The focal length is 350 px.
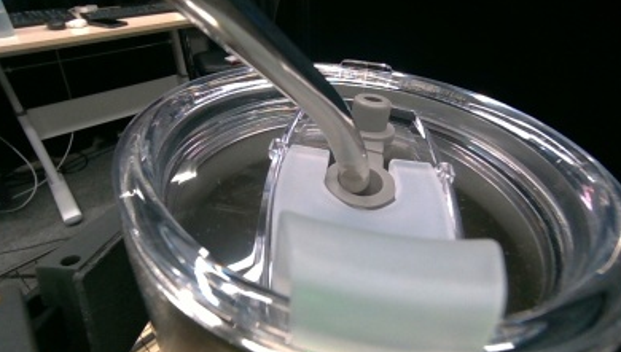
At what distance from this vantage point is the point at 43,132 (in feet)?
5.46

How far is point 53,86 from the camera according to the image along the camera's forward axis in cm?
164.9

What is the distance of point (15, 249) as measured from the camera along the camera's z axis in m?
1.38

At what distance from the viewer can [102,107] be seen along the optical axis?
5.902 feet

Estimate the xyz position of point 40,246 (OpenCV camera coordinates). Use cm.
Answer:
(-108.8, 28.3, 139.3)

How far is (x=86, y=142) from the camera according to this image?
1989 millimetres

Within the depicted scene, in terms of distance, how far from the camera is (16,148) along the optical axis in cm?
167.8

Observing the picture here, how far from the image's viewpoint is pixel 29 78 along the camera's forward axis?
1570 mm

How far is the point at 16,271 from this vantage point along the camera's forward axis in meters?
1.29

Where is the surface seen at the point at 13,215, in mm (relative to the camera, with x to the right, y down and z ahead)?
(-1328, 178, 1550)

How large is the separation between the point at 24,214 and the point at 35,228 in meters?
0.15
